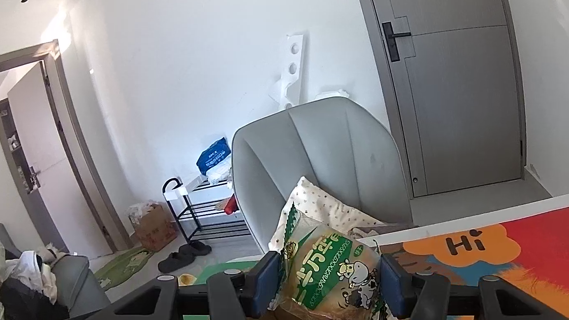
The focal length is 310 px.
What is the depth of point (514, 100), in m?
1.566
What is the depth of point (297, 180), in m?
0.838
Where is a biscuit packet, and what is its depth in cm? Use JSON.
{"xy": [329, 283], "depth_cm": 12.4}
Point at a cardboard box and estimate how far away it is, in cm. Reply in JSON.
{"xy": [155, 232], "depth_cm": 217.1}
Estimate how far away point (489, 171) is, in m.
1.785
